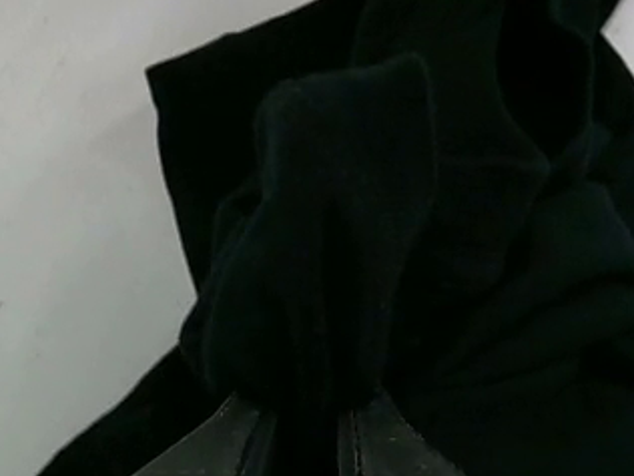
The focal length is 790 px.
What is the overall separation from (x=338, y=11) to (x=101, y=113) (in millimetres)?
107

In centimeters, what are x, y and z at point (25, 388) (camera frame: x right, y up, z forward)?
(-11.4, -5.9, 30.7)

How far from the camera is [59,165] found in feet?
1.085

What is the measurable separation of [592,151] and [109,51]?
205 millimetres

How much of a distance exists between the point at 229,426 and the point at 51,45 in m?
0.283

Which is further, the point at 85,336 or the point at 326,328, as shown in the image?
the point at 85,336

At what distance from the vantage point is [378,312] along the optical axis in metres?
0.127

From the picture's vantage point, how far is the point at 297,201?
0.392ft

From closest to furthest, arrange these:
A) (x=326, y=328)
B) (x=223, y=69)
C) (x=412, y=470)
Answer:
(x=412, y=470) → (x=326, y=328) → (x=223, y=69)

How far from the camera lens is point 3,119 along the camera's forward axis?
337 mm

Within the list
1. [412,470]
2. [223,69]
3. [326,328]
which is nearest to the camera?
[412,470]

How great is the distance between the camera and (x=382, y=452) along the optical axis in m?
0.093

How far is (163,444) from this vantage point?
11.39 inches

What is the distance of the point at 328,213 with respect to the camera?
4.72 inches

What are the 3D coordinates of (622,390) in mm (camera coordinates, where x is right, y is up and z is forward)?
(104, -52, 260)

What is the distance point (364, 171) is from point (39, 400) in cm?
22.8

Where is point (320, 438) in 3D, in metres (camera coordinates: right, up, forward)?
(0.001, -0.032, 0.123)

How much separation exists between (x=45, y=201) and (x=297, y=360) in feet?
0.768

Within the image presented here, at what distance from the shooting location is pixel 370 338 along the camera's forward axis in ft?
0.414

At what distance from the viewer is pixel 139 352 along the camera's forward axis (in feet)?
1.013

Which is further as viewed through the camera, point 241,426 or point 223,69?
point 223,69
